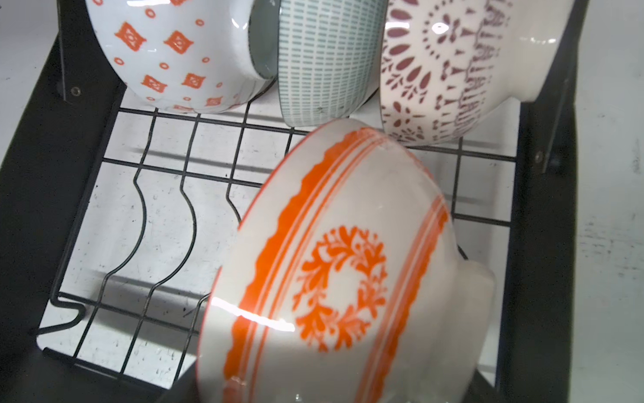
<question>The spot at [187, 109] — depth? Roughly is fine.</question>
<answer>17 cm</answer>
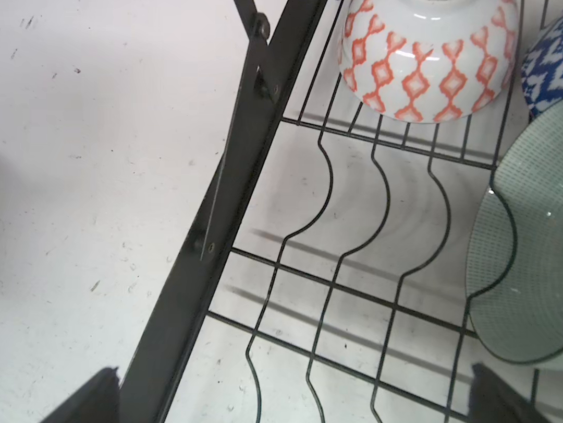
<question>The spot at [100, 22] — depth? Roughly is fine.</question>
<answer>34 cm</answer>
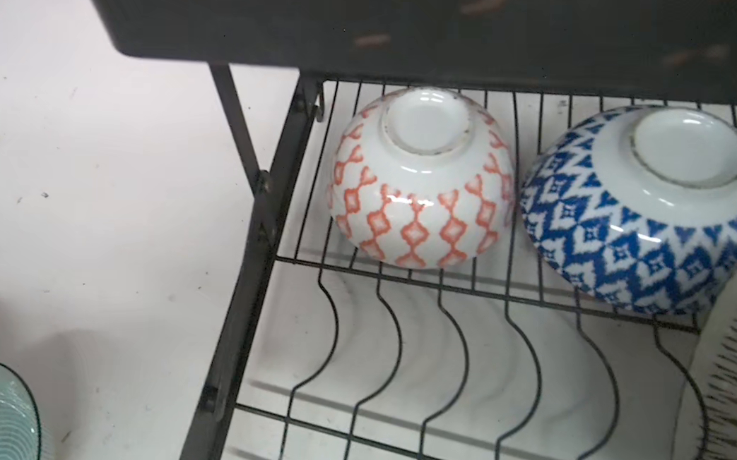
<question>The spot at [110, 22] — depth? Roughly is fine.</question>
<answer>9 cm</answer>
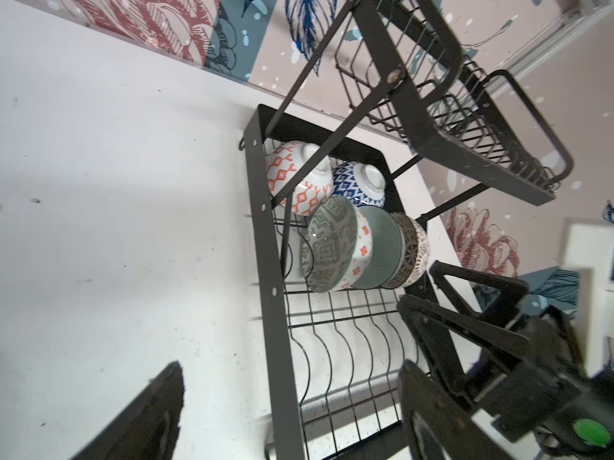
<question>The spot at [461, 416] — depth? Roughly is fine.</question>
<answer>7 cm</answer>
